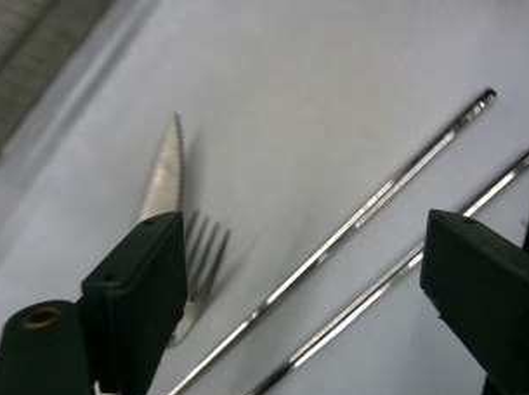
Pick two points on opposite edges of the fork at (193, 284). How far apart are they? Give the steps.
Actual span ~ 5.5 cm
Opposite edges: (179, 342), (209, 223)
Span in pixels = sqrt((209 - 179)**2 + (342 - 223)**2) = 123 px
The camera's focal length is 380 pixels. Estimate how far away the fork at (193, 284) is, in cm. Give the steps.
Distance = focal length * actual span / span in pixels = 380 * 5.5 / 123 = 17.0 cm
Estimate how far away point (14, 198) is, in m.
0.19
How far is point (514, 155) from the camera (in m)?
0.19
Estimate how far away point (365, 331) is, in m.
0.16
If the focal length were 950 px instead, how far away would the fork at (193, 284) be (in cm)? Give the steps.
Distance = focal length * actual span / span in pixels = 950 * 5.5 / 123 = 42.5 cm
